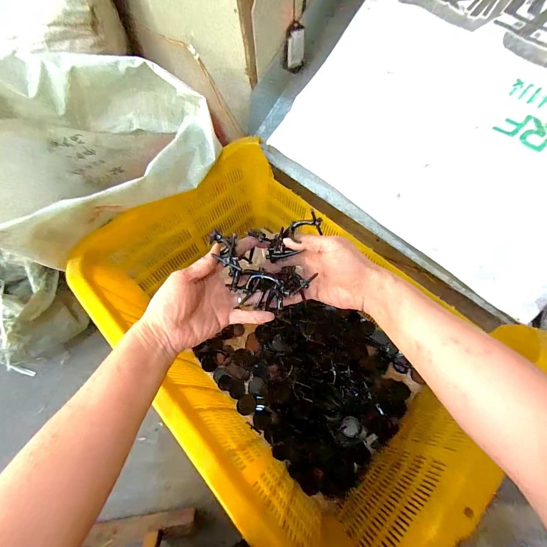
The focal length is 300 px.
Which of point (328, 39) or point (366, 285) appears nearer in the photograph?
point (366, 285)

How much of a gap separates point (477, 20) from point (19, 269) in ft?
3.166

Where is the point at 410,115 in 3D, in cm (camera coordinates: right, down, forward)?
(24.2, -28.0, 53.6)

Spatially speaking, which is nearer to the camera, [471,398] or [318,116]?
[471,398]

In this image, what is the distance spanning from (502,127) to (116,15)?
0.880 meters

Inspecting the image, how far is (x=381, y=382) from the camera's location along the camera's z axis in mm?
611

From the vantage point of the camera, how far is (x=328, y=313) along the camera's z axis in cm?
64.9

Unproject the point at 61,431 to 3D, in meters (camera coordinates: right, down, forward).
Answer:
(-0.174, 0.129, 0.248)

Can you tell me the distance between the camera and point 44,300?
0.587 meters

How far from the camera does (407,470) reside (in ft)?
1.414

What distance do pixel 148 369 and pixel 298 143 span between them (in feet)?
1.636

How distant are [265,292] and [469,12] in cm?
57.7

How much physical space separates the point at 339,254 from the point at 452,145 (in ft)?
1.146

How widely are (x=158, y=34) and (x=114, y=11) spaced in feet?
0.389

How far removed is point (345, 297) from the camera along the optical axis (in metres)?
0.335

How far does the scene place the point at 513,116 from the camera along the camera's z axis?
1.539 feet

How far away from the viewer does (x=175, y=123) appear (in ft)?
1.992

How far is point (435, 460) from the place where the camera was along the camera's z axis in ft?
1.296

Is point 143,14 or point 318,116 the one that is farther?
point 143,14

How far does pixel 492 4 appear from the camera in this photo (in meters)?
0.483

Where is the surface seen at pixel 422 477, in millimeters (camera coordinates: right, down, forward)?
(193, 264, 392)

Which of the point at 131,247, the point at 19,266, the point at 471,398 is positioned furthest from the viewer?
the point at 19,266

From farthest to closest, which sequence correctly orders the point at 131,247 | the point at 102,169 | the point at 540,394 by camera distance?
the point at 102,169 → the point at 131,247 → the point at 540,394
